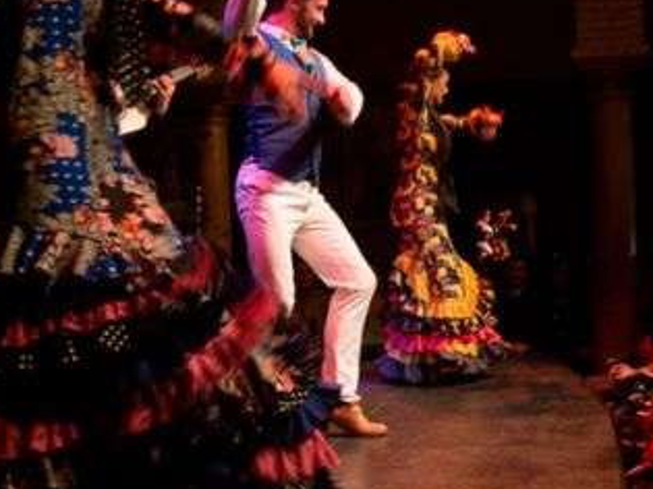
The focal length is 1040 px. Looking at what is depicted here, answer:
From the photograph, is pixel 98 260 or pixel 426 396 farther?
pixel 426 396

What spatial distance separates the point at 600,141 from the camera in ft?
27.3

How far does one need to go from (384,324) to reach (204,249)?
3634mm

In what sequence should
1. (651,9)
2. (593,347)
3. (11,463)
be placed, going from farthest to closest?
(651,9) > (593,347) > (11,463)

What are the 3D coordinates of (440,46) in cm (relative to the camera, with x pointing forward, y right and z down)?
(574, 64, -111)

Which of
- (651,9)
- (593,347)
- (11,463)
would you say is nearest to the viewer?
(11,463)

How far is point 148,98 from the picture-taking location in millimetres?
2319

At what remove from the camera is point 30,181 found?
82.8 inches

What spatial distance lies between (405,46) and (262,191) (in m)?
7.48

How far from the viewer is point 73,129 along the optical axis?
214cm

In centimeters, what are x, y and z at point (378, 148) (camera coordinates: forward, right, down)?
(1083, 55, -101)

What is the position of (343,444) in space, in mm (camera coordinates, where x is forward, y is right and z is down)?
(3905, 69, 730)

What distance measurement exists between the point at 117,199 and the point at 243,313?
0.35 meters

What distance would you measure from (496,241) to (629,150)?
5.15 ft

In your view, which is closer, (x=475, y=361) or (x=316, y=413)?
(x=316, y=413)

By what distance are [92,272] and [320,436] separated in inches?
25.2

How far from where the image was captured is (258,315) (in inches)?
86.9

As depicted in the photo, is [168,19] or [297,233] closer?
[168,19]

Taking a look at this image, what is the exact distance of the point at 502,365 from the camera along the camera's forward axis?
6.51 meters

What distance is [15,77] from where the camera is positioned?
214 cm

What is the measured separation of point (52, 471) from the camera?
2.04 m

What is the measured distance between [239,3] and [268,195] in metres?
1.23

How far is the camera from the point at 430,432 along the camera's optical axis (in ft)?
13.6
